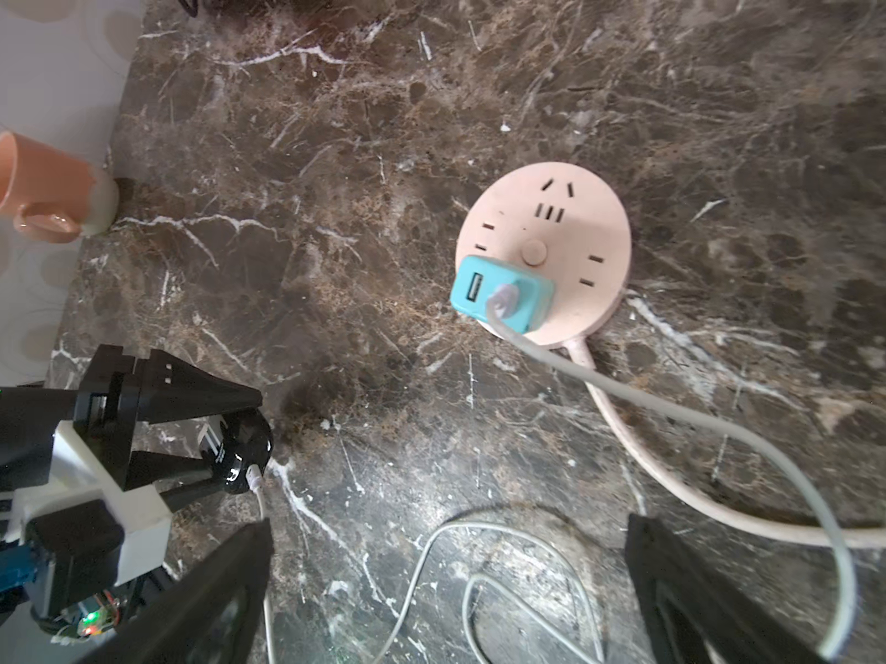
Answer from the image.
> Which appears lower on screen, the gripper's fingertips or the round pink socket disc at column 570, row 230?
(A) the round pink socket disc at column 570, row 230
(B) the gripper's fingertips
B
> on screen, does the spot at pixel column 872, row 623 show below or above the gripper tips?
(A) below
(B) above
A
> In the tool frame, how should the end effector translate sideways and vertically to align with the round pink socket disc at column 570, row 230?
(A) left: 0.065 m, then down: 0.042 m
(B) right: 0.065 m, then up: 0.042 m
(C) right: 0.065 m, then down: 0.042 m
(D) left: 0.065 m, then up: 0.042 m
B
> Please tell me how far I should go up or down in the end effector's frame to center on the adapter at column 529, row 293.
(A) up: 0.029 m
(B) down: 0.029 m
A
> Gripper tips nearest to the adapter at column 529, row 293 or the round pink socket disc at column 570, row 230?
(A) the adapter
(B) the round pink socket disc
A
